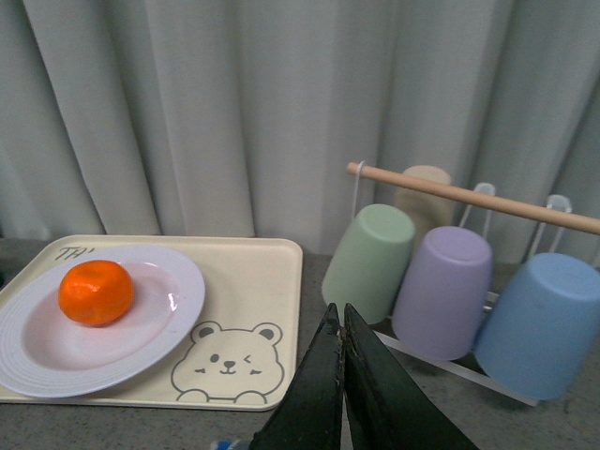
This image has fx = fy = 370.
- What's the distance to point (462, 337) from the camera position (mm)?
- 323mm
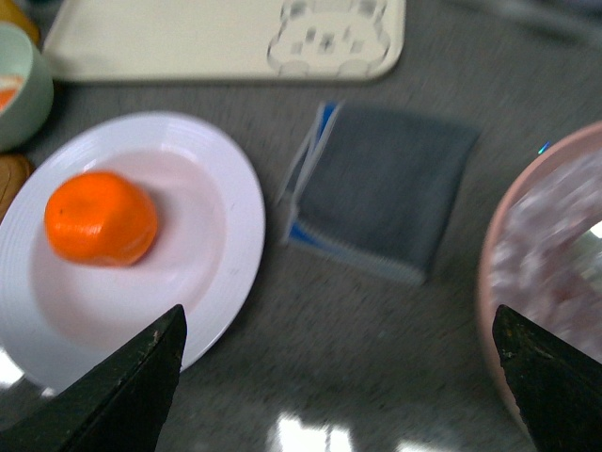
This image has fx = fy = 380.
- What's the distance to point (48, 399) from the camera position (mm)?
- 281mm
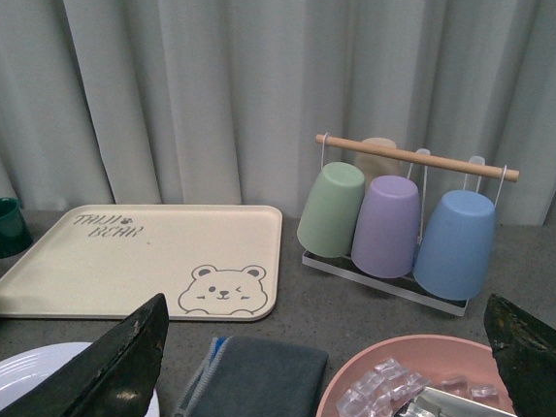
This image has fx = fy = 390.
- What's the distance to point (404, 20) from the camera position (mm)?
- 523mm
